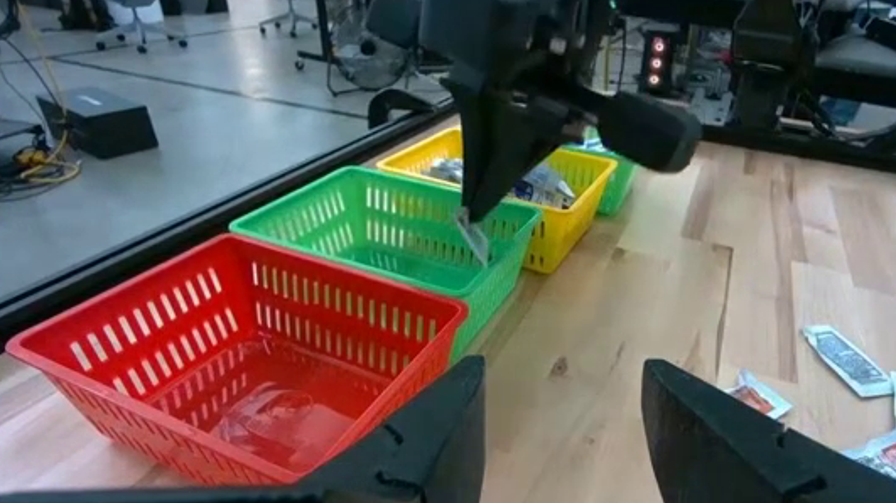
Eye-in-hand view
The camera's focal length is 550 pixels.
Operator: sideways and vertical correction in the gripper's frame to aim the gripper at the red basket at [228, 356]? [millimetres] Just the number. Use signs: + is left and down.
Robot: +177, +88
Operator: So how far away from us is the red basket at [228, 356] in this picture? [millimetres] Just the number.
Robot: 310
